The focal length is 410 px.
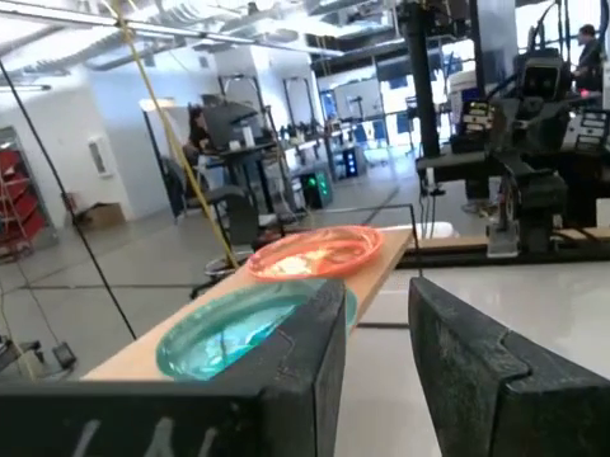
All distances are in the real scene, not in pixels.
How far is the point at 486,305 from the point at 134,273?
4.037 metres

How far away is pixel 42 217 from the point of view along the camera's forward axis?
595.1cm

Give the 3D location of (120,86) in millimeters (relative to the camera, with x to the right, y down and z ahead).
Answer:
(-2529, -1951, 5887)

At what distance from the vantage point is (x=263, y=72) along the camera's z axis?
5.636 metres

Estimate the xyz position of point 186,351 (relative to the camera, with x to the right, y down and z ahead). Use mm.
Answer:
(-90, 94, 322)

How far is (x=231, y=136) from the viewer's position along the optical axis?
4.456m

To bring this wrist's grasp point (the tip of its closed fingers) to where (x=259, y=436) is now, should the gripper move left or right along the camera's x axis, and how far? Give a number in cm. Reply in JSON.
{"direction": "left", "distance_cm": 2.3}

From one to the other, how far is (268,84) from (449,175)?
196.65 inches

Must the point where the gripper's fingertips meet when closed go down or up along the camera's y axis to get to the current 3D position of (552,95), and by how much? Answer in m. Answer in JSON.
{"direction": "up", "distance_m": 0.194}

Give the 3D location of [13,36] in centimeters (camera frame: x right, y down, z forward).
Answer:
(-334.1, -221.7, 502.1)

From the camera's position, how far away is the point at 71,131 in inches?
232.26

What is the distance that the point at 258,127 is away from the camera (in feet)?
15.319

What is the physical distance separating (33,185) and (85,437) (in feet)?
22.660

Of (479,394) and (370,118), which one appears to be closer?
(479,394)

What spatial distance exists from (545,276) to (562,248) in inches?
3.89

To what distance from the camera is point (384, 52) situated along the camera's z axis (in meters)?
5.417

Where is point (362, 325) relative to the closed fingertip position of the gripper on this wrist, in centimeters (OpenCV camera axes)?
(6.9, 12.7, 50.7)

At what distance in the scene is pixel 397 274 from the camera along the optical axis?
765 millimetres

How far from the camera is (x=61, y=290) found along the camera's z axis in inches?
164.84

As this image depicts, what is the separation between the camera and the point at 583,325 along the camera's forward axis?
482 millimetres

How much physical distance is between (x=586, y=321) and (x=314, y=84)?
17.522 ft

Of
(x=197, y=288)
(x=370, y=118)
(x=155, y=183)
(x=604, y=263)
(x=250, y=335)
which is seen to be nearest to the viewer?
(x=250, y=335)

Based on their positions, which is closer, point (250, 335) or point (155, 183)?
point (250, 335)

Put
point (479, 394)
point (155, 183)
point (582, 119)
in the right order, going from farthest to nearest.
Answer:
1. point (155, 183)
2. point (582, 119)
3. point (479, 394)

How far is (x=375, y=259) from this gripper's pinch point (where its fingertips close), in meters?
0.355

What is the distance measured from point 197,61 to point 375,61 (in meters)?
2.394

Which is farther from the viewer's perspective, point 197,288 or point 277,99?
point 277,99
